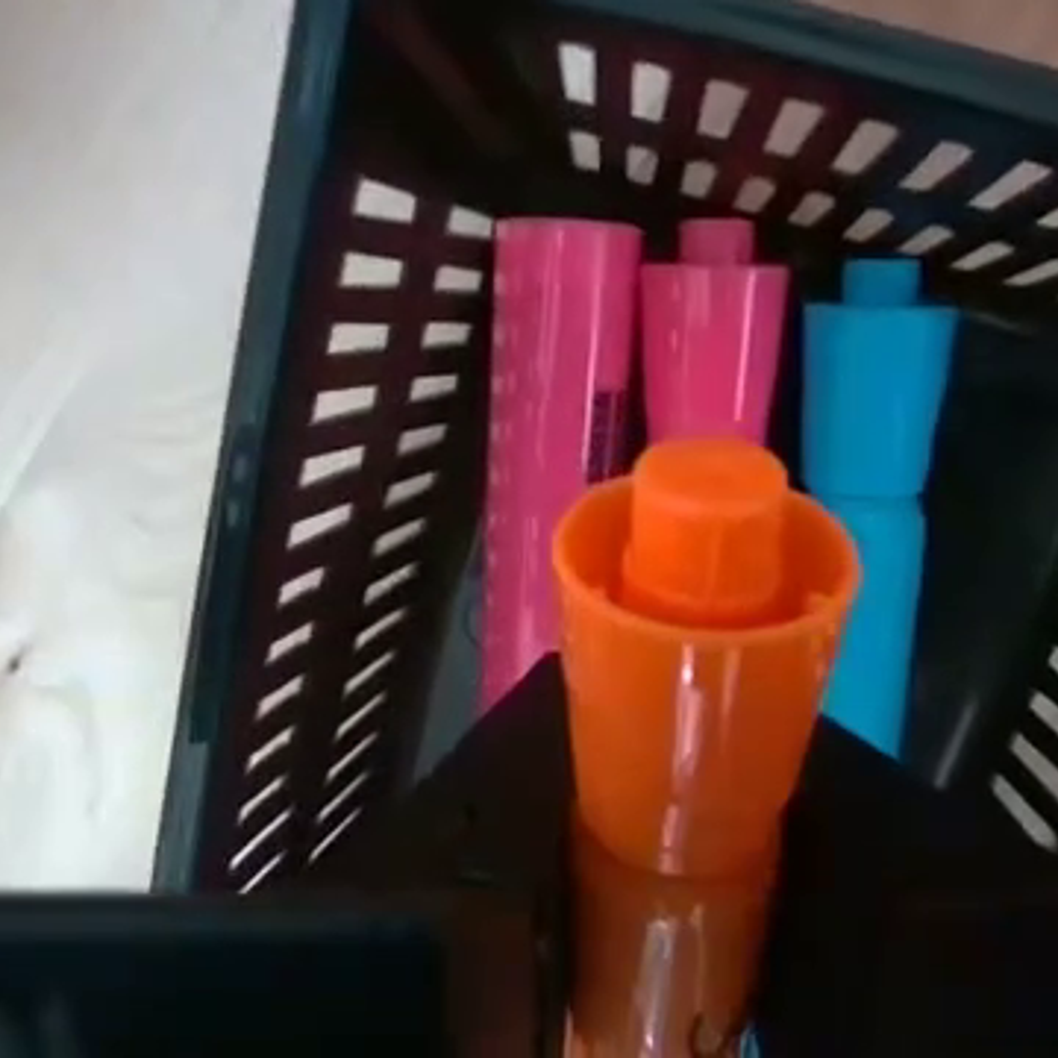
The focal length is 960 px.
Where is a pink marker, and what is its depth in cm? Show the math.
Pixel: (712, 295)
Edge pixels: (645, 330), (780, 330)
Size in pixels = 780 - 645 = 135 px
Real size ≈ 1.5 cm
Depth = focal length · real size / size in pixels = 960 · 1.5 / 135 = 10.7 cm
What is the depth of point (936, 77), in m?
0.084
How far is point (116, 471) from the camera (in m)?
0.150
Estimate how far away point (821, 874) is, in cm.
6.7
